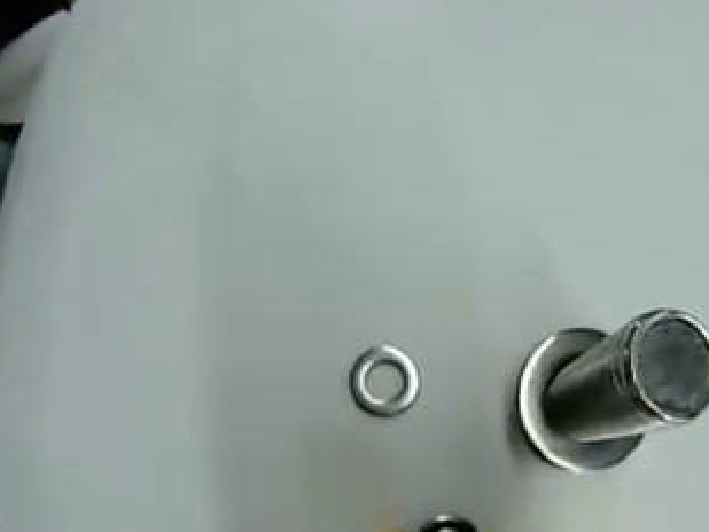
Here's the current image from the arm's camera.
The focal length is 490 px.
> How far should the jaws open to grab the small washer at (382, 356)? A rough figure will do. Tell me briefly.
Roughly 2 centimeters.
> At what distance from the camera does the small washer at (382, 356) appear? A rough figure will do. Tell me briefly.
The depth is 14 centimeters.
